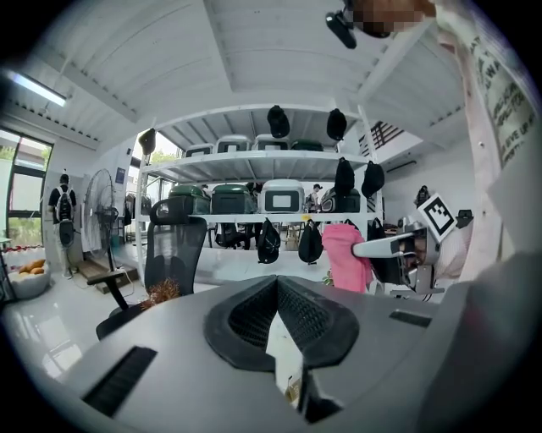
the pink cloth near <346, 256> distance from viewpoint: 8.1 in.
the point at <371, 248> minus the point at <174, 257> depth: -17.1 in.
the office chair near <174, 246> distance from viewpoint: 25.0 in.
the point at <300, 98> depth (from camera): 53.9 in.
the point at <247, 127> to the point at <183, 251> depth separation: 17.0 in.
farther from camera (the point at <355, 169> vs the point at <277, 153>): The point at <355, 169>.
